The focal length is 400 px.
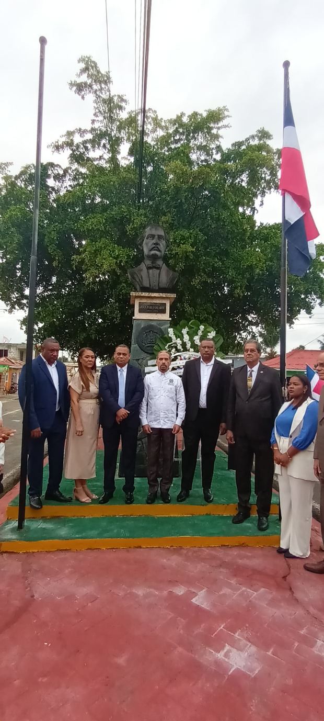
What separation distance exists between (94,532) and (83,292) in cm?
990

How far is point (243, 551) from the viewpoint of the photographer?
134 inches

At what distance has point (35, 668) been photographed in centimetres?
206

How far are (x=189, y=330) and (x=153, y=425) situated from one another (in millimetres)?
1879

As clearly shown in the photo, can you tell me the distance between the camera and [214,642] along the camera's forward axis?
2.26 m

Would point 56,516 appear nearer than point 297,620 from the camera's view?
No

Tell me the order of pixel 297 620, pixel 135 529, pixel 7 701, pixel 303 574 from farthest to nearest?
pixel 135 529 → pixel 303 574 → pixel 297 620 → pixel 7 701

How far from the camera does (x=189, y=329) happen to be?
5672 mm

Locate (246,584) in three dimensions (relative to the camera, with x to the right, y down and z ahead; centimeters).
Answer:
(61, 161, 286)

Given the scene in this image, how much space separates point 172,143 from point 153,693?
631 inches

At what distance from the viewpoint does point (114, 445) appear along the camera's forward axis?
4.18 meters

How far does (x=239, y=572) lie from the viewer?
9.98 feet

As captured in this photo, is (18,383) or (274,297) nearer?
(18,383)

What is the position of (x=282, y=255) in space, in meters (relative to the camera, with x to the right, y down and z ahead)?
(1.34, -1.17, 4.43)

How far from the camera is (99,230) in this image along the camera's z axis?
36.6ft

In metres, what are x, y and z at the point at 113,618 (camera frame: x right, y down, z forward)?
(-0.30, 1.58, 2.45)

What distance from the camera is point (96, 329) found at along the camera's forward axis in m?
13.1

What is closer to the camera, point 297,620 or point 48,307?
point 297,620

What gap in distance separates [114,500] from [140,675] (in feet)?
7.30

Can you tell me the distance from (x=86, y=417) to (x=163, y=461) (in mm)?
927

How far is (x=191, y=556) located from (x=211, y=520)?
2.31 ft

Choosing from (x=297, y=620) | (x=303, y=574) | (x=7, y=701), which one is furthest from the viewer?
(x=303, y=574)

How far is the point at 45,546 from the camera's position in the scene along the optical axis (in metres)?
3.35
